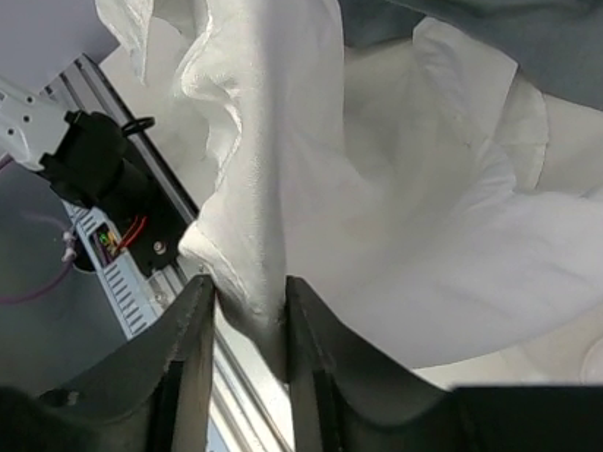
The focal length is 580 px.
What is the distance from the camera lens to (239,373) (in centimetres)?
52.8

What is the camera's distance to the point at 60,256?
68.0 cm

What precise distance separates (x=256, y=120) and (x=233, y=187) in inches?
0.67

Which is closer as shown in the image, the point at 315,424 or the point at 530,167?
the point at 315,424

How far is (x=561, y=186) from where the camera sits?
49.0 cm

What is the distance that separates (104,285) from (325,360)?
58.9 centimetres

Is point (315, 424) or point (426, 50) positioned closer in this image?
point (315, 424)

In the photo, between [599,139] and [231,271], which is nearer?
[231,271]

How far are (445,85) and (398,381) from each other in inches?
19.28

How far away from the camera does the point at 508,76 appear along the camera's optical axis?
519 mm

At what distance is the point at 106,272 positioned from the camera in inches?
25.15

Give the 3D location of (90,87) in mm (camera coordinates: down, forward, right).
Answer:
(-199, 791, -302)

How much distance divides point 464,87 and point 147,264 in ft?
1.203

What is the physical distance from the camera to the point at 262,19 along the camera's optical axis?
0.451 ft

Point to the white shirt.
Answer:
(438, 220)

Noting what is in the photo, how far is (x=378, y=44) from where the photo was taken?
619 millimetres

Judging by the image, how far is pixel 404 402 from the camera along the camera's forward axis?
0.071 meters

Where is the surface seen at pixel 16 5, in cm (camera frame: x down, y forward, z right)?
(-29.9, 73.4, -38.5)
